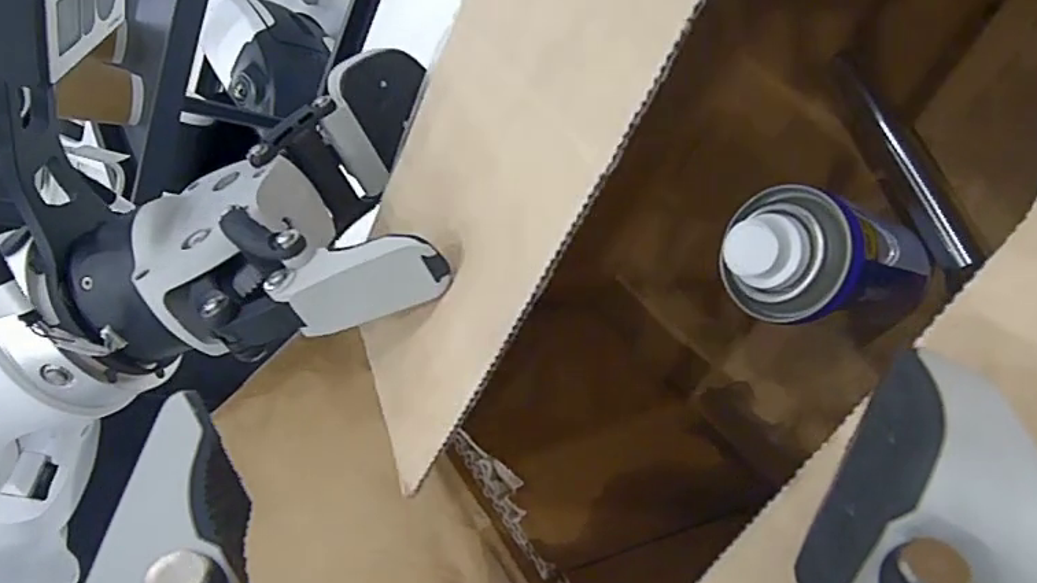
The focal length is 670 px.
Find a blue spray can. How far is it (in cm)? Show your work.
Pixel: (790, 258)
Opposite edges: (827, 191), (827, 316)
Apparent size = 316 − 191 = 125 px
Actual size ≈ 3.6 cm
Distance = focal length × actual size / apparent size = 670 × 3.6 / 125 = 19.3 cm
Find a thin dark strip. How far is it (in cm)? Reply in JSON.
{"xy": [903, 168], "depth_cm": 26.2}
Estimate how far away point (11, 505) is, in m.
0.286
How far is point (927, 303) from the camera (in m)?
0.262
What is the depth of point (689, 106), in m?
0.313
